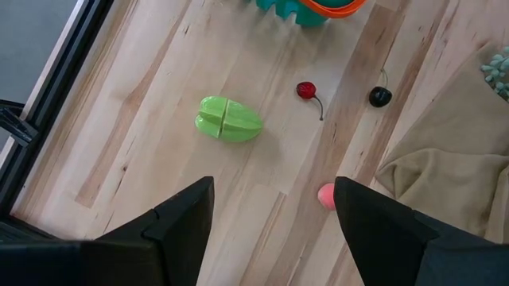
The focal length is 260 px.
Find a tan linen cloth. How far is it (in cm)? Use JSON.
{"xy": [442, 171], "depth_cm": 30.7}
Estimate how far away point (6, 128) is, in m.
0.316
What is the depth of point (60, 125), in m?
0.333
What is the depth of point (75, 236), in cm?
32.7
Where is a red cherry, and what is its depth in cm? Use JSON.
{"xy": [306, 88], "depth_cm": 31.6}
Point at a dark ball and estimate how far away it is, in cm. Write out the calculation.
Position in the image: (380, 95)
Edges: (369, 96), (391, 96)
Span in pixels = 391 - 369 = 22 px
Physical span ~ 2.6 cm
Distance from the camera = focal length * physical span / span in pixels = 260 * 2.6 / 22 = 30.7 cm
